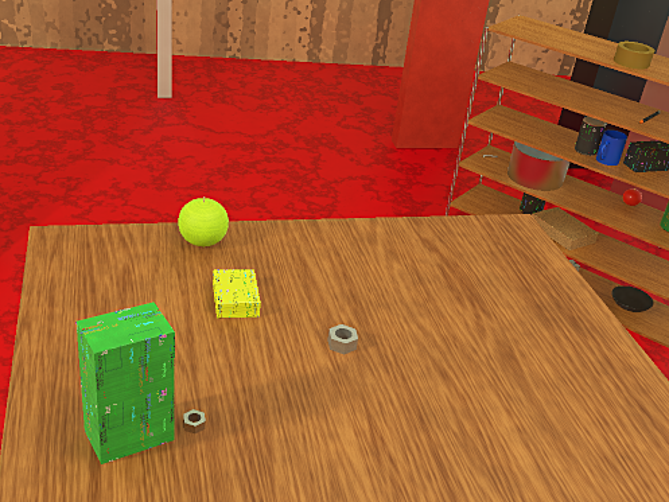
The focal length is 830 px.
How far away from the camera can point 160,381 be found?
0.931 metres

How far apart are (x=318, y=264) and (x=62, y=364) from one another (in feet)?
1.480

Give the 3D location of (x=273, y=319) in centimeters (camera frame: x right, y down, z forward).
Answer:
(-9.0, 10.2, 121.9)

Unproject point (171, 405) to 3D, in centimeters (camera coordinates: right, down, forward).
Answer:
(-19.1, 18.2, 96.0)

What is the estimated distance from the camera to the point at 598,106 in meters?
2.680

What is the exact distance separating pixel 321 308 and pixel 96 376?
1.473 ft

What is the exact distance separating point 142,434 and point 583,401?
59.6 centimetres

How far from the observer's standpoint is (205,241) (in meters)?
1.332

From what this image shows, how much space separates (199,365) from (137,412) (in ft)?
0.609

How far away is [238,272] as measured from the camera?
1.263 meters

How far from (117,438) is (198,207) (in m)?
0.479

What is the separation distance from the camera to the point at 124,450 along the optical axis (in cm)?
95.6

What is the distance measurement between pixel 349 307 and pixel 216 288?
20.6cm

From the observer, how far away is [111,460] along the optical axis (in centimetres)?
95.3

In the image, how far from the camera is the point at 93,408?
91.8 centimetres

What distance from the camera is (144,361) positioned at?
0.902 metres

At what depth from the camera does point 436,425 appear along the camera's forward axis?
1.069m

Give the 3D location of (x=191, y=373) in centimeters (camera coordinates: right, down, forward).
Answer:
(-19.1, 16.4, 109.9)
